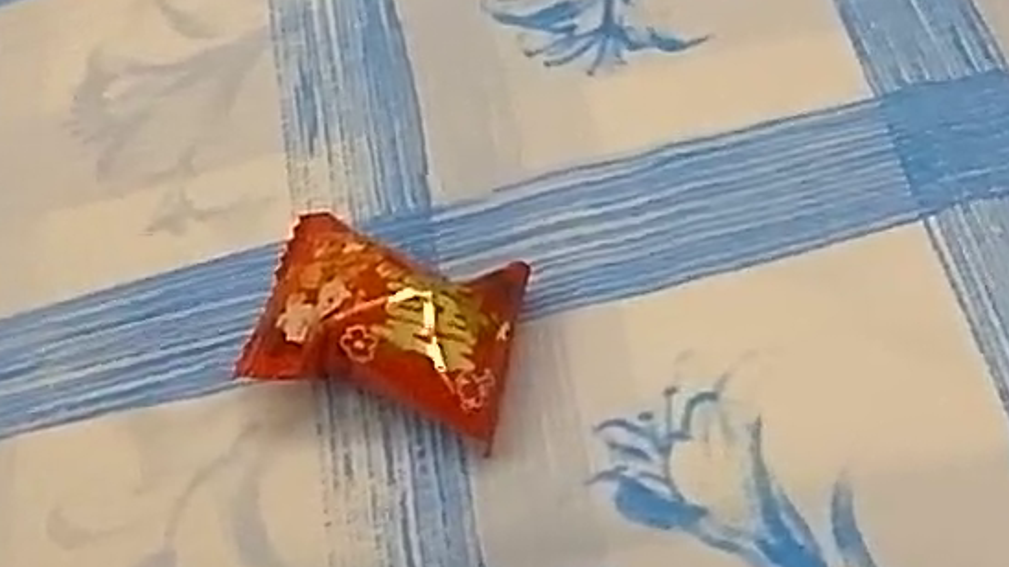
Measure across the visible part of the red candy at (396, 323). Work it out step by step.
True span ~ 4.4 cm
Edges: (270, 288), (512, 356)
Span in pixels = sqrt((512 - 270)**2 + (356 - 288)**2) = 251 px
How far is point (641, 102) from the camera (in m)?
0.252
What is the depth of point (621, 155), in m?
0.247
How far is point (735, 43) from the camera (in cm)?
25.4
